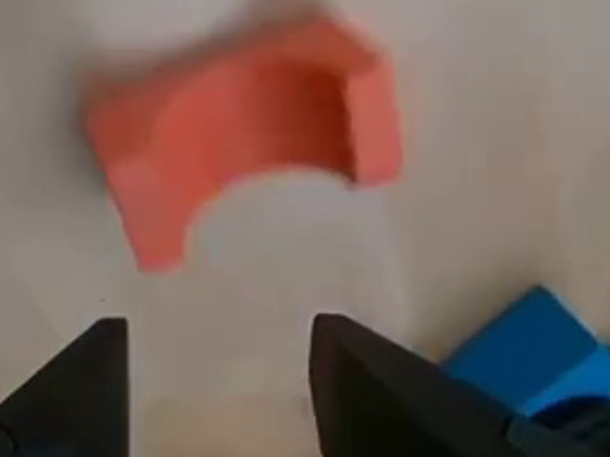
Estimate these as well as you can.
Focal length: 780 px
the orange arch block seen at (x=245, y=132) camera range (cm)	18.2
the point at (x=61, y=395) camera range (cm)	7.6
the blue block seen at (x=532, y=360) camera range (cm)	26.6
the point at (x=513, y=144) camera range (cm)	23.2
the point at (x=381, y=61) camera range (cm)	17.8
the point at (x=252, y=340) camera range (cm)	24.2
